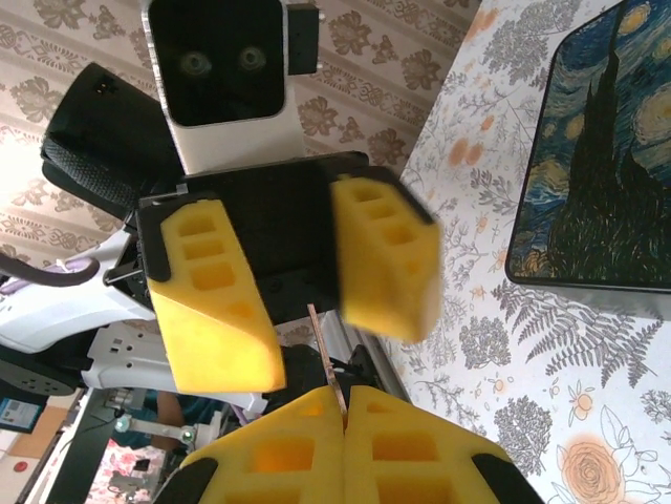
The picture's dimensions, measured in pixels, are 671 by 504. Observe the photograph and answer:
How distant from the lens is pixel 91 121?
0.195m

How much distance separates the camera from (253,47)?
0.138m

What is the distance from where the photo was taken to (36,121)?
0.586 metres

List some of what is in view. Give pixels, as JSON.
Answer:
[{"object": "key", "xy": [326, 355]}]

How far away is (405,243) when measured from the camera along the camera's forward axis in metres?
0.123

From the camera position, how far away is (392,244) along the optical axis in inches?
4.84

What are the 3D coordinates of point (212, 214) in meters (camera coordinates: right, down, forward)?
(-0.040, -0.012, 0.130)

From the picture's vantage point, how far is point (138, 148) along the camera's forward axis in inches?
8.03

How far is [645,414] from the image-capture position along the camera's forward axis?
242mm

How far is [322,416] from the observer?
3.03 inches

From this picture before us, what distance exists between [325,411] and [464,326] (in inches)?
14.48

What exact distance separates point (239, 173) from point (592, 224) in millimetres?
182

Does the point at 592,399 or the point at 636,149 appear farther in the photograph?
the point at 592,399

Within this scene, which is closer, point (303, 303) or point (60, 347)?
point (303, 303)

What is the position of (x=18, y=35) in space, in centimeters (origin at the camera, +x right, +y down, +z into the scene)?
(-43.4, -29.3, 55.0)

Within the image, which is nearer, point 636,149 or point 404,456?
point 404,456

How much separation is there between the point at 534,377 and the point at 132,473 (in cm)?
411.4

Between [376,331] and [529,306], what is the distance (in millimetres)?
261
